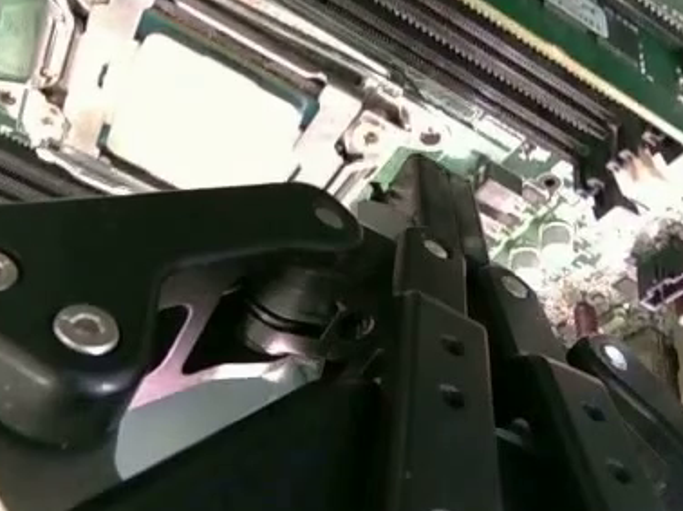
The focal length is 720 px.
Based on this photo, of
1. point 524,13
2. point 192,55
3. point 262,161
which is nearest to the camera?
point 524,13

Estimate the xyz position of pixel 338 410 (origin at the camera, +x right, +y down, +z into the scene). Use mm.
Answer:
(0, 17, 81)

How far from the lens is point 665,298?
180 mm

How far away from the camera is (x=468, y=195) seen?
143 mm

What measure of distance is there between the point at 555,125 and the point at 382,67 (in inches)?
1.58

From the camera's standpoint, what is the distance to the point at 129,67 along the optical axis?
163mm

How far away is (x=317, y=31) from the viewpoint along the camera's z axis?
0.499ft

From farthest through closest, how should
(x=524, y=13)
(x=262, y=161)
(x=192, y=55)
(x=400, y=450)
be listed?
1. (x=262, y=161)
2. (x=192, y=55)
3. (x=524, y=13)
4. (x=400, y=450)

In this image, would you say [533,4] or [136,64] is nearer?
[533,4]

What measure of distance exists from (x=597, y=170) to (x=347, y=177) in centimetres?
6.0

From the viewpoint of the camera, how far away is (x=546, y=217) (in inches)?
7.15

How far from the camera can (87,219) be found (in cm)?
8.7

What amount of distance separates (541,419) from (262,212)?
48 mm

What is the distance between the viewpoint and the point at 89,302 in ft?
0.25

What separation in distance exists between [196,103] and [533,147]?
0.260ft

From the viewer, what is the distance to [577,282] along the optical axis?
0.20 m

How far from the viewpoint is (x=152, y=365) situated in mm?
96

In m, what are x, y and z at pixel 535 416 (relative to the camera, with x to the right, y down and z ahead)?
(0.025, 0.021, 0.092)

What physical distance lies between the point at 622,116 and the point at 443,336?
0.276 feet

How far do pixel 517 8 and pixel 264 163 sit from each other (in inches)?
3.24

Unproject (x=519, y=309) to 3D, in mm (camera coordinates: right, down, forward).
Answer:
(29, 9, 115)

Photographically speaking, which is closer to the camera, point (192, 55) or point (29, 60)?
point (192, 55)

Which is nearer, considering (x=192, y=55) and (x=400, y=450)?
(x=400, y=450)
